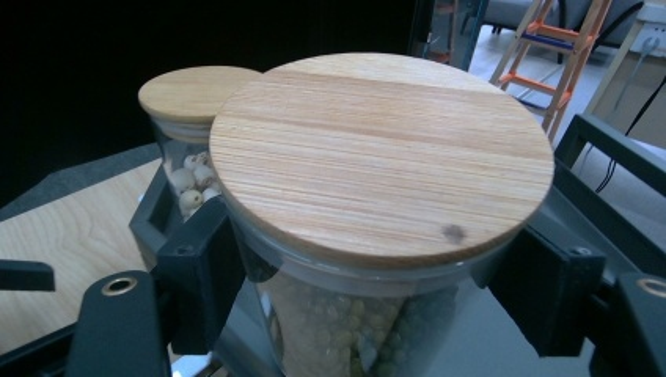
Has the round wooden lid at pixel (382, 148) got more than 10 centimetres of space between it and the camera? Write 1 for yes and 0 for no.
0

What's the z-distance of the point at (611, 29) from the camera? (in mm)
2705 millimetres.

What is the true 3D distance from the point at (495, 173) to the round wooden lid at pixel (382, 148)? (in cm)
2.1 centimetres.

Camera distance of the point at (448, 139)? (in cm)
6.9 centimetres.

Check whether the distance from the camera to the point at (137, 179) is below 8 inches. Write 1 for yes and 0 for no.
0

